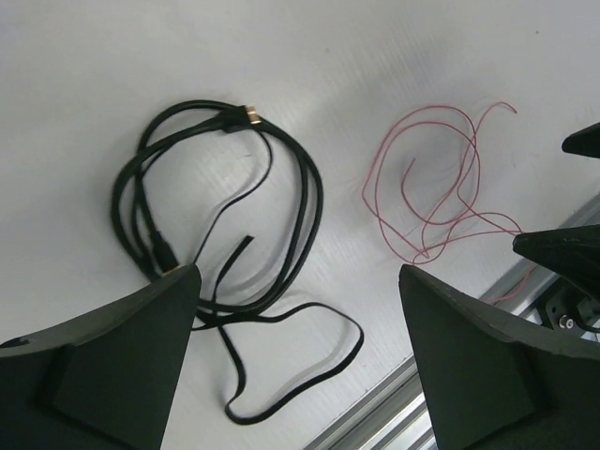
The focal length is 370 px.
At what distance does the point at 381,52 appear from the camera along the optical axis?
0.942ft

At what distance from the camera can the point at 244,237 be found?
0.268 meters

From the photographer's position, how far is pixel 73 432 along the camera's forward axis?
0.071m

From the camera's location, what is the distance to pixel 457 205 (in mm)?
329

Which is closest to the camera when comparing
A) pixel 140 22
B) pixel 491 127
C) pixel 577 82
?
pixel 140 22

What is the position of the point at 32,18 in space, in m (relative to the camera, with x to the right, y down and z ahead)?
(-0.157, -0.124, 0.213)

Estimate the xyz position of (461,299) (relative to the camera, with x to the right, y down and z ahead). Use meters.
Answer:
(0.045, 0.019, 0.104)

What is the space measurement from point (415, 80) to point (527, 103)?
0.411 ft

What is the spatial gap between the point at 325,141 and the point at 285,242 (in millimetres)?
83

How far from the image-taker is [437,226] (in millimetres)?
324

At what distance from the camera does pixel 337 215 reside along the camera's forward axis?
0.291 meters

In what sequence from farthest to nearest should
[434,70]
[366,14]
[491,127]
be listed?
[491,127] → [434,70] → [366,14]

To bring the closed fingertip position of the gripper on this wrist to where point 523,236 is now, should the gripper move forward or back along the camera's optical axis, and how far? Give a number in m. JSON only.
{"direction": "forward", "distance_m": 0.056}

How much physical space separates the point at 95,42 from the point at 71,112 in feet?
0.148

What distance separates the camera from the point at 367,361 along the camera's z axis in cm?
31.8

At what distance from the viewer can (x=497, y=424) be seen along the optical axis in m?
0.077

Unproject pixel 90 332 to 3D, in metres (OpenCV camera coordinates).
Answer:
(-0.047, 0.022, 0.081)

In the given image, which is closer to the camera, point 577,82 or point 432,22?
point 432,22

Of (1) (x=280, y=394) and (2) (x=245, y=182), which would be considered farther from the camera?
(1) (x=280, y=394)

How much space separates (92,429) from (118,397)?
10mm

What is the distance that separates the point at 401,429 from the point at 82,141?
35.1 cm

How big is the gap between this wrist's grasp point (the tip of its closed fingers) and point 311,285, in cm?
14.4

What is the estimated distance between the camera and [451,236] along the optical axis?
331 millimetres

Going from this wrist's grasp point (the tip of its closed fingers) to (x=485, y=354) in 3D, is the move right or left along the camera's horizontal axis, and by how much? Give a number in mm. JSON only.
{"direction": "right", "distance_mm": 43}

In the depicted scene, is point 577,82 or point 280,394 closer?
point 280,394

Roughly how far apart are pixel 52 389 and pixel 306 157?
229 millimetres

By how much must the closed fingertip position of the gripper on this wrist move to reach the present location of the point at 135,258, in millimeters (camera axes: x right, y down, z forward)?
(-108, 1, 90)
